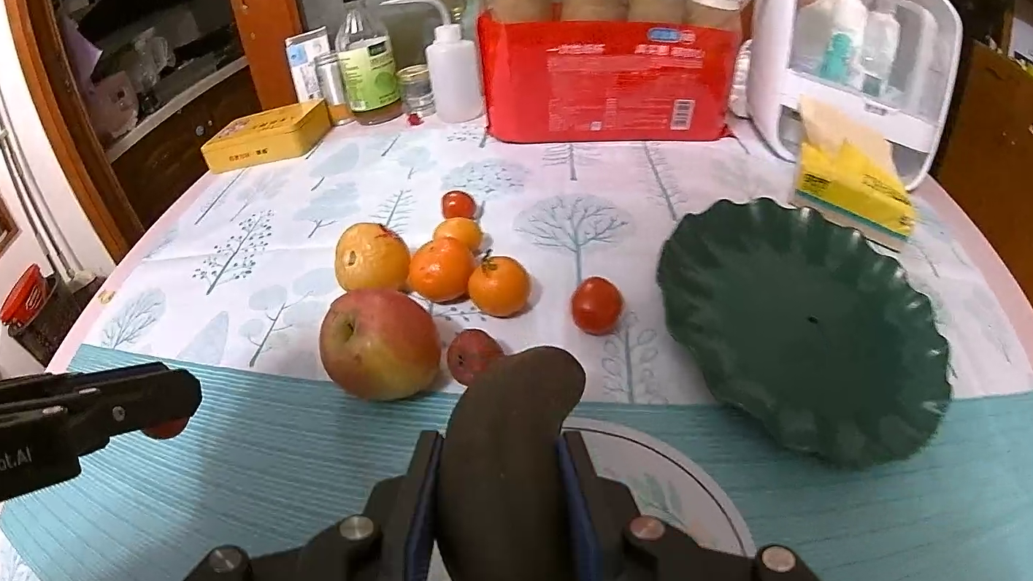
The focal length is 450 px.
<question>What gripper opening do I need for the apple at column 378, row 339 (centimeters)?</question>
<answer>I'd put it at 7 cm.</answer>
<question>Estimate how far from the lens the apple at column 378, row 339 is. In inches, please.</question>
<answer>Roughly 9 in.</answer>
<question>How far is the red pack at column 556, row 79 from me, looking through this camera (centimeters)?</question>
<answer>That's 40 cm.</answer>
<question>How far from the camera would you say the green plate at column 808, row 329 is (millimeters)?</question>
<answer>Around 255 mm.</answer>
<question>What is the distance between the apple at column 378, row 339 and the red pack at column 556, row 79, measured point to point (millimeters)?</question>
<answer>The distance is about 332 mm.</answer>
